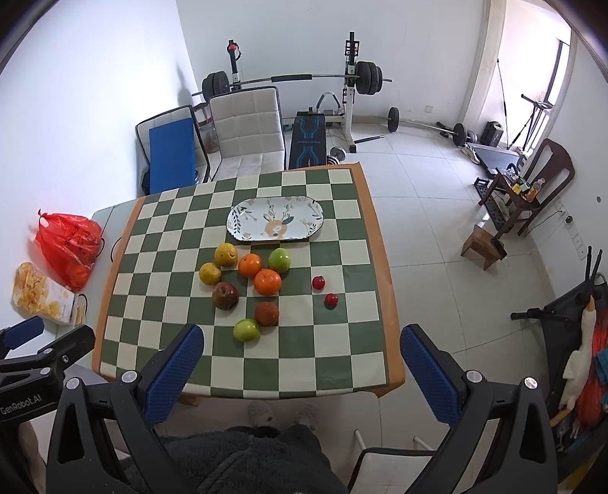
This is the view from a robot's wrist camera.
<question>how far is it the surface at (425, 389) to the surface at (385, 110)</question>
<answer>~273.5 centimetres</answer>
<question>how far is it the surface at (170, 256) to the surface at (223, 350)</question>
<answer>~32.9 centimetres</answer>
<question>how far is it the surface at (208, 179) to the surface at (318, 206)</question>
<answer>~92.8 centimetres</answer>
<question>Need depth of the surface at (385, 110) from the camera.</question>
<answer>~216.1 centimetres</answer>
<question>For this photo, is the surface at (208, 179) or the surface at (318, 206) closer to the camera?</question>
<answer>the surface at (318, 206)</answer>
